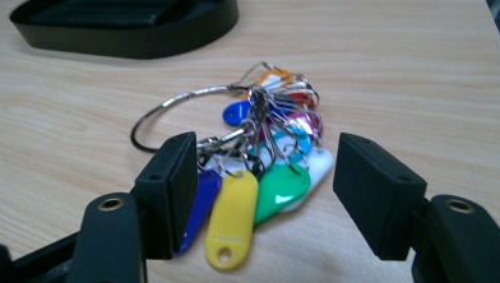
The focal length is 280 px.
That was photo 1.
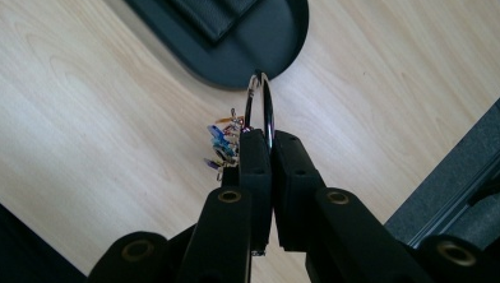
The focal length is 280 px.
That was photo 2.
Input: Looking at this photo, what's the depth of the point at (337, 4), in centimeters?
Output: 33.0
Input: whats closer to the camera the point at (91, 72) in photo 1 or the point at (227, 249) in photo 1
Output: point at (227, 249) in photo 1
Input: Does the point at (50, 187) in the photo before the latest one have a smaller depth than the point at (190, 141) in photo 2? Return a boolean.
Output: true
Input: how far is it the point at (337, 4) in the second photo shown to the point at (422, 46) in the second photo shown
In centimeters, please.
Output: 12.5
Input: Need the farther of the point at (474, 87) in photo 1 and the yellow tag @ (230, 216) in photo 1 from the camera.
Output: point at (474, 87) in photo 1
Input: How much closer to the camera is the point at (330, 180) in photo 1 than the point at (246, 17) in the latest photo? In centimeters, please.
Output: 16.3
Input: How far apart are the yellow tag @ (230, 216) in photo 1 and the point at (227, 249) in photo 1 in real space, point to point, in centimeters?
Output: 1.4
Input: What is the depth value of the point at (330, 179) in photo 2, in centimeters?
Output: 33.7
